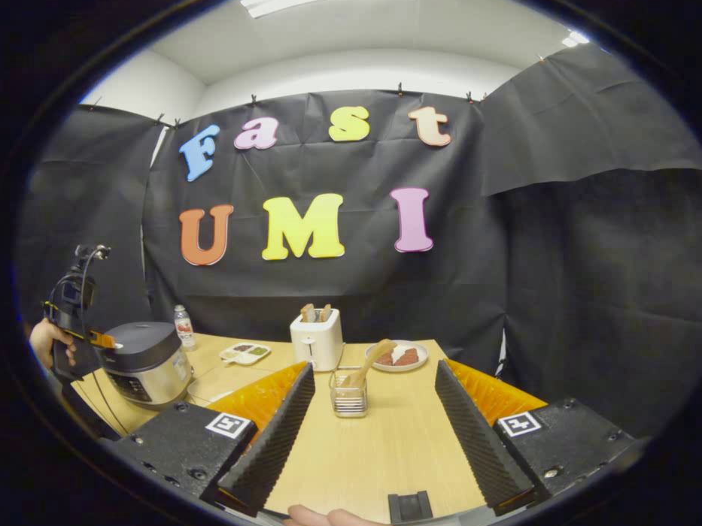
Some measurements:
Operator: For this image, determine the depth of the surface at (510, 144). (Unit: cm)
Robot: 75.6 cm
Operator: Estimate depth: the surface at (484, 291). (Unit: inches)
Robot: 36.8 in
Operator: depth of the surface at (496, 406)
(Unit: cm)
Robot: 7.7 cm
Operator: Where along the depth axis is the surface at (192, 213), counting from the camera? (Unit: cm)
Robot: 95.3 cm
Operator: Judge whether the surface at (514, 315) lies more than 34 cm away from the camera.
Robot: yes
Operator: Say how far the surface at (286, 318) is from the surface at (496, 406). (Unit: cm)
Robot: 97.9 cm
